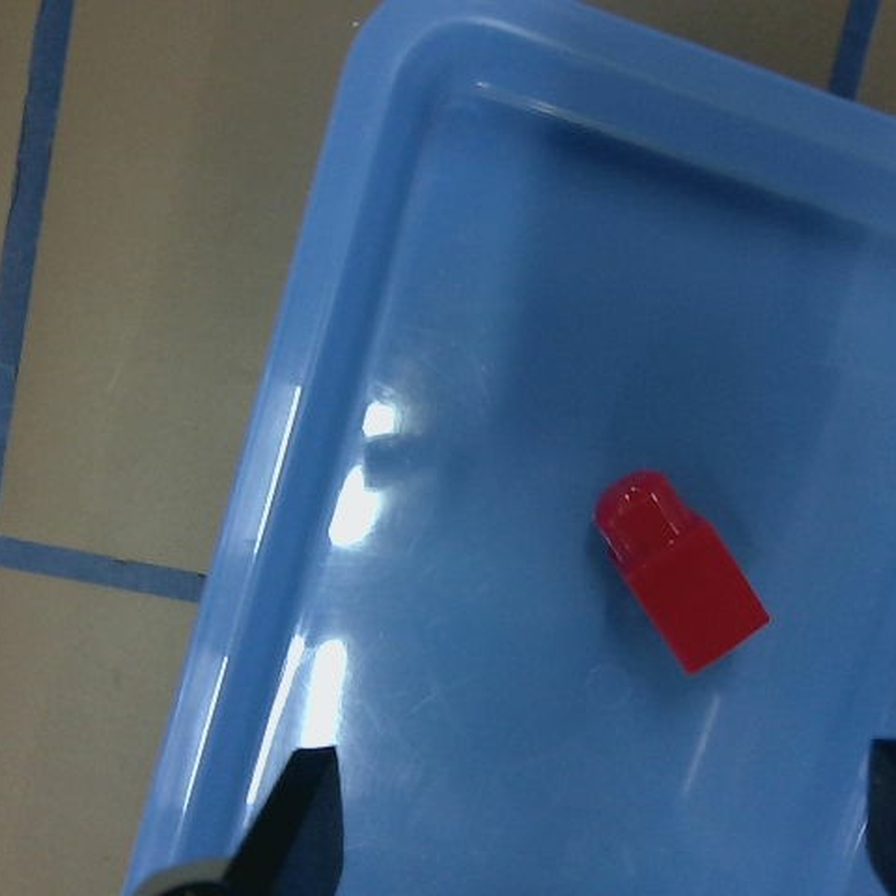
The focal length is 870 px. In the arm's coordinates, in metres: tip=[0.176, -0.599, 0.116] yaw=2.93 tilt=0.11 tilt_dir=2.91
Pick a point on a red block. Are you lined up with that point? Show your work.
Red block: pixel (682, 574)
Going straight down, the gripper lands at: (531, 589)
Offset right in the picture ≈ 0.040 m
Offset up in the picture ≈ 0.012 m
Picture right, in the arm's axes = (cos(yaw), sin(yaw)) = (cos(2.93), sin(2.93)) = (-0.978, 0.210)
Picture up, in the arm's axes = (-sin(yaw), cos(yaw)) = (-0.210, -0.978)
Move = offset right × picture right + offset up × picture up = 0.040 × (-0.978, 0.210) + 0.012 × (-0.210, -0.978) = (-0.042, -0.003) m
Goal = tip + move = (0.176, -0.599) + (-0.042, -0.003) = (0.134, -0.602) m
Distance to move = √((-0.042)² + (-0.003)²) = 0.042 m
Lined up (within 0.02 m)? 0.042 ≥ 0.02, so no
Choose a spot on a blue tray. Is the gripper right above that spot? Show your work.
Blue tray: pixel (294, 486)
Going straight down, the gripper lands at: (531, 589)
Offset right in the picture ≈ -0.070 m
Offset up in the picture ≈ 0.039 m
Picture right, in the arm's axes = (cos(yaw), sin(yaw)) = (cos(2.93), sin(2.93)) = (-0.978, 0.210)
Picture up, in the arm's axes = (-sin(yaw), cos(yaw)) = (-0.210, -0.978)
Move = offset right × picture right + offset up × picture up = -0.070 × (-0.978, 0.210) + 0.039 × (-0.210, -0.978) = (0.060, -0.053) m
Goal = tip + move = (0.176, -0.599) + (0.060, -0.053) = (0.236, -0.652) m
Distance to move = √(0.060² + (-0.053)²) = 0.080 m
Lined up (within 0.02 m)? 0.080 ≥ 0.02, so no
